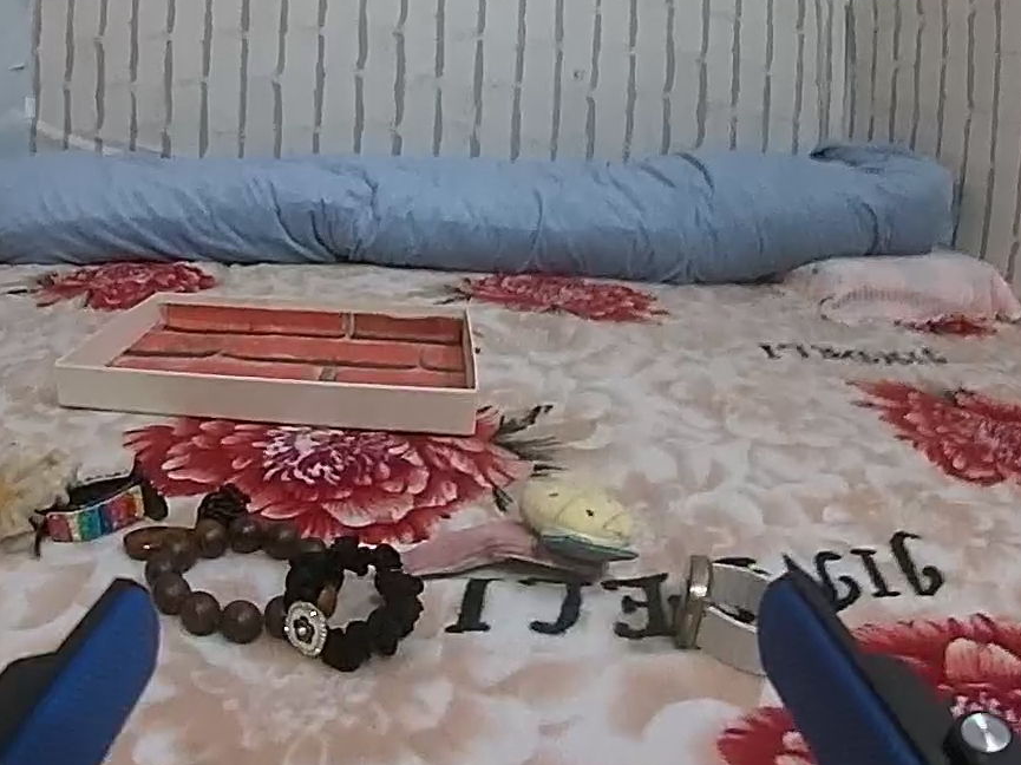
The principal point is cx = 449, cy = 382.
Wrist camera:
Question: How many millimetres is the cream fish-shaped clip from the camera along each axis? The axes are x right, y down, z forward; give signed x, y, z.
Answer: (58, 74, 350)

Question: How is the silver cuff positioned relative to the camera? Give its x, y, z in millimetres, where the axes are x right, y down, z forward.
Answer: (121, 106, 308)

